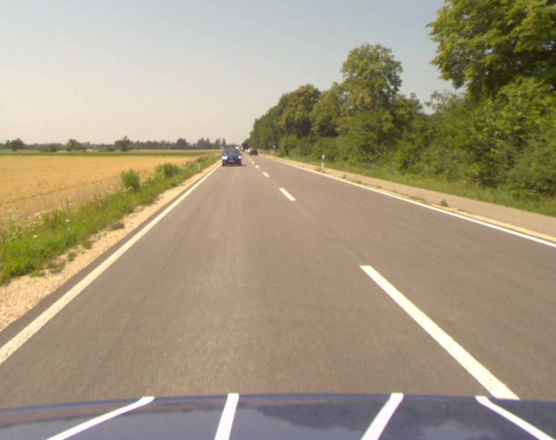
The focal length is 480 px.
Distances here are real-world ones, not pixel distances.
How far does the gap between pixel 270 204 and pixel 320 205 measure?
1.46 metres

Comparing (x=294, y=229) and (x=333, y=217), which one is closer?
(x=294, y=229)

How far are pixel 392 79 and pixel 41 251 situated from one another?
158ft

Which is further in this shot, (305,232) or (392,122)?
(392,122)

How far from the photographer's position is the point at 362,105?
4804 cm

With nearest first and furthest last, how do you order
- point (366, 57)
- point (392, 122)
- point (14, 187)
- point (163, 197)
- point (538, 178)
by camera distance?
1. point (538, 178)
2. point (163, 197)
3. point (14, 187)
4. point (392, 122)
5. point (366, 57)

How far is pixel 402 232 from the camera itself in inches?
389

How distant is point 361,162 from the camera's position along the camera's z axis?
3656 cm

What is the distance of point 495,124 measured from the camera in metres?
18.4

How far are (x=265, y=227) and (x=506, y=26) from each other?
18054 millimetres

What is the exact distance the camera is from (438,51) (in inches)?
874

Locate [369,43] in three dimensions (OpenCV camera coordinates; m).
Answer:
(9.65, -19.10, 51.28)

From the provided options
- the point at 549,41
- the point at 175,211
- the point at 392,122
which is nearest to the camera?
the point at 175,211

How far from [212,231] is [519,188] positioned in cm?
1156

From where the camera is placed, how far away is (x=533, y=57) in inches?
785

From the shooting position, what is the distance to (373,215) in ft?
39.9

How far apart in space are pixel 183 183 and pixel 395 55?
33.8m

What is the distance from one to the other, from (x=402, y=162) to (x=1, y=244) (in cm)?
2404

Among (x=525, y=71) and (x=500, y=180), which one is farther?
(x=525, y=71)

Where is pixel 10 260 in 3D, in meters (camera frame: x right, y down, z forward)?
(-3.97, 0.58, 6.95)

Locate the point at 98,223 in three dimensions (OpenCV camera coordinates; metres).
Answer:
(-4.37, 0.06, 11.36)

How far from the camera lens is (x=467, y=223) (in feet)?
36.9

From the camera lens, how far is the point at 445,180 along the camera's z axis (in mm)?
22866
